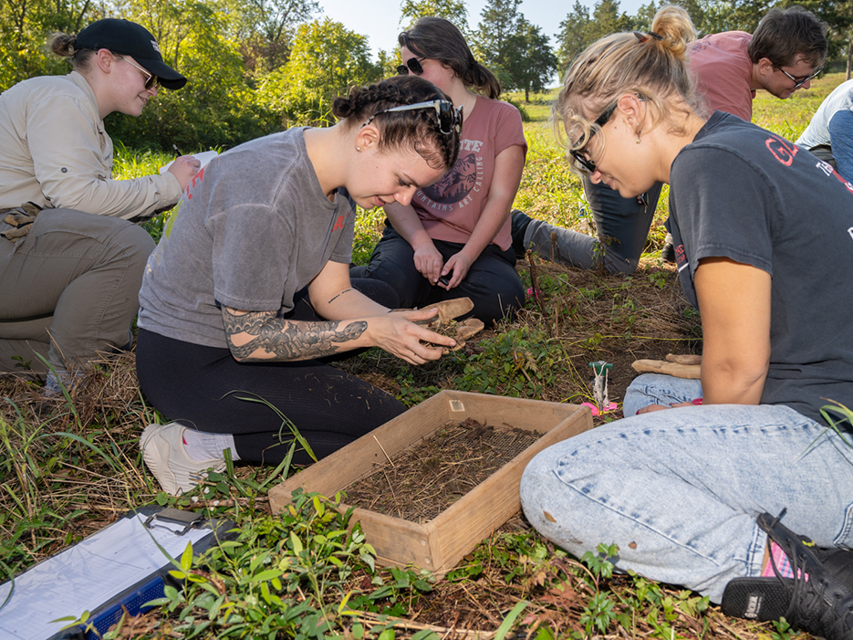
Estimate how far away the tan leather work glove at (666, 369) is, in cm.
220.3
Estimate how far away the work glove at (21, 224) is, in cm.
262.3
